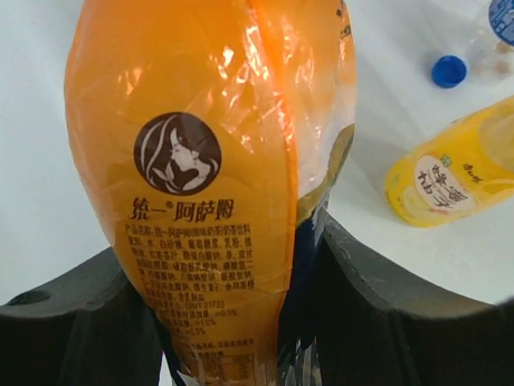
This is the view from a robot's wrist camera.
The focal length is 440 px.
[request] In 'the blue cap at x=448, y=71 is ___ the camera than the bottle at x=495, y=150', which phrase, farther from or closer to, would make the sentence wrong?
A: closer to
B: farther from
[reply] A
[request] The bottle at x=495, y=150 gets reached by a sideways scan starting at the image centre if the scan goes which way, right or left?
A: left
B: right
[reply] B
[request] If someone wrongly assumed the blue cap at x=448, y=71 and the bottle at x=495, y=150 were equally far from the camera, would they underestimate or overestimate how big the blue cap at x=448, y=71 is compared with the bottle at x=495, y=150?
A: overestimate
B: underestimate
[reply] B
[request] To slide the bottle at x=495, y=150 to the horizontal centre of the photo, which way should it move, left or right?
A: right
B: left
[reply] B
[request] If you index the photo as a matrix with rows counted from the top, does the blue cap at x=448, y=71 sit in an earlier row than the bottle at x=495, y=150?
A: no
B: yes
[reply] B
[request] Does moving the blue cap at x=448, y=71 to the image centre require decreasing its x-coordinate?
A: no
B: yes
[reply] B
